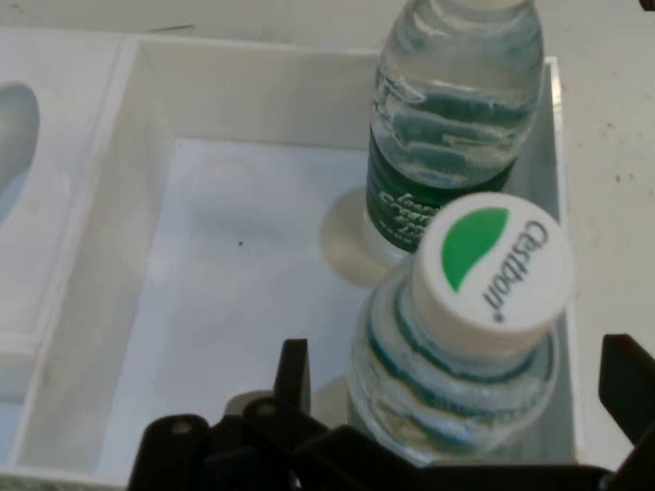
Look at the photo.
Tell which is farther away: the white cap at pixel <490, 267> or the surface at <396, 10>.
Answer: the surface at <396, 10>
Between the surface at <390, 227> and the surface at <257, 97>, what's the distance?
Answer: 0.103 metres
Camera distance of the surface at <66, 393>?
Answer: 0.264 metres
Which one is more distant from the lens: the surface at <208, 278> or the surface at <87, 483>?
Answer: the surface at <208, 278>
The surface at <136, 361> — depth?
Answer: 0.322 metres
